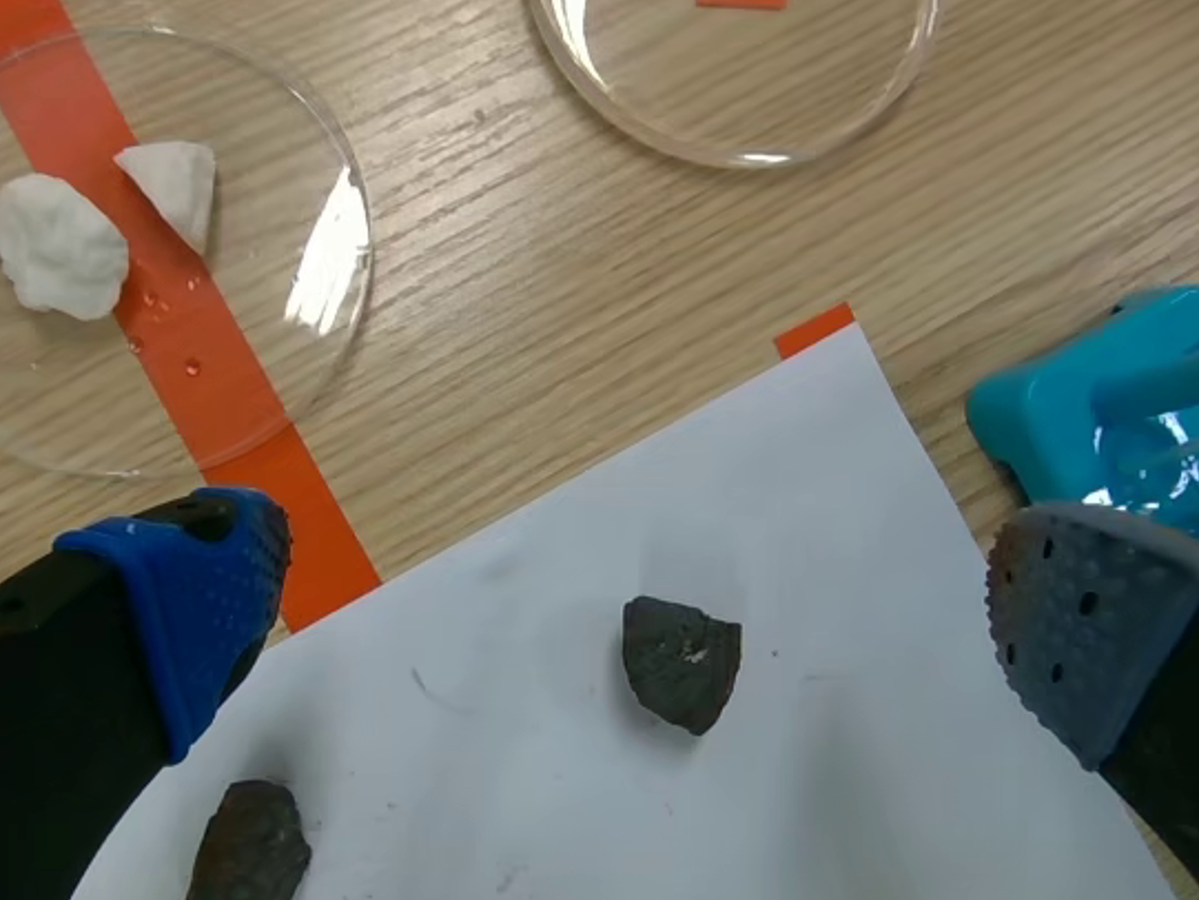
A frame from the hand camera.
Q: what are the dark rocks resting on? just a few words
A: a sheet of white paper
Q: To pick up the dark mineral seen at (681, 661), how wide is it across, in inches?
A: 0.9
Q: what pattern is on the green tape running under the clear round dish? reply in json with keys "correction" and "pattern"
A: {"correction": "the tape is orange, not green", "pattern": "none, it's plain"}
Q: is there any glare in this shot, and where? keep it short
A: yes, on the clear dishes and the shiny teal object
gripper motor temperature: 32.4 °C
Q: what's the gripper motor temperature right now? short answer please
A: 32.4 °C
